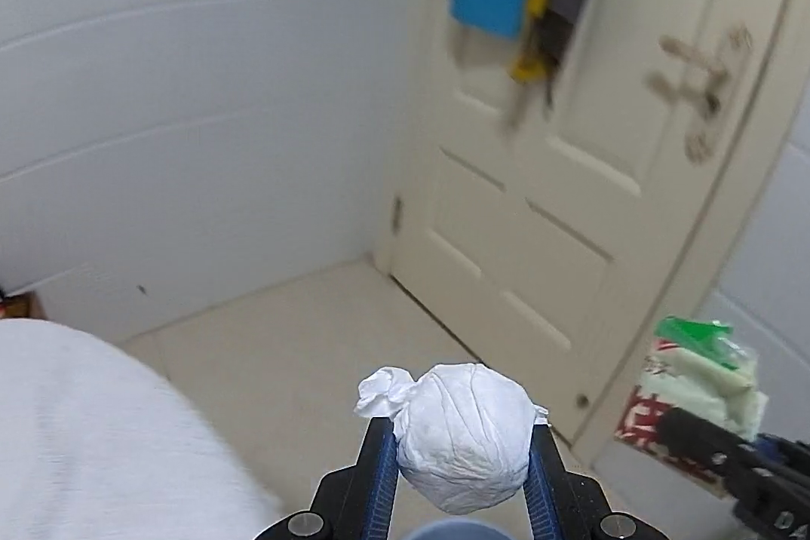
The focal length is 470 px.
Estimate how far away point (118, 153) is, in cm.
79.8
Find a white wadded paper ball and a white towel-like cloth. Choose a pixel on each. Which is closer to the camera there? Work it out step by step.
White wadded paper ball: pixel (461, 424), depth: about 10.8 cm
White towel-like cloth: pixel (68, 465), depth: about 19.8 cm
Comparison: 10.8 < 19.8
Answer: white wadded paper ball
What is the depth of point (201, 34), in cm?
74.2
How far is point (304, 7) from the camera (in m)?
0.808
